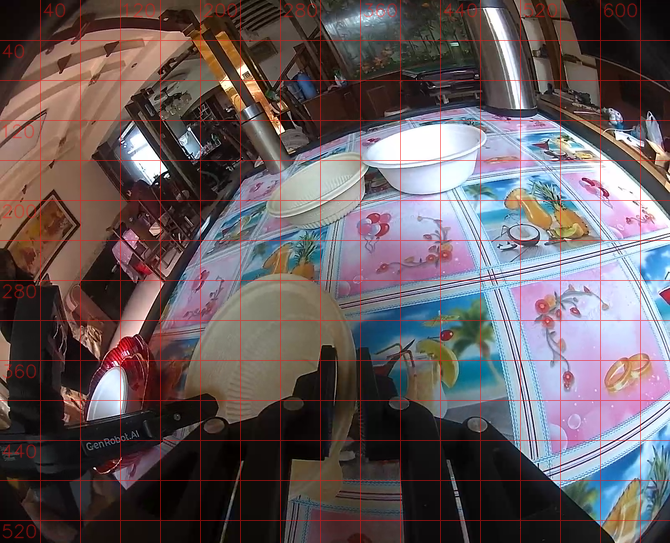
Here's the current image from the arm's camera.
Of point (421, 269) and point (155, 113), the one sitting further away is point (155, 113).
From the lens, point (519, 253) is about 7 inches away.
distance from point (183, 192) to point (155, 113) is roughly 72 inches
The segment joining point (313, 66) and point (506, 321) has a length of 140 inches.
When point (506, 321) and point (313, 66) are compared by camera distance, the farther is point (313, 66).
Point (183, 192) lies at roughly 110 inches from the camera.
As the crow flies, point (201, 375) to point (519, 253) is 11 inches.
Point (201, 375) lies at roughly 6 inches from the camera.
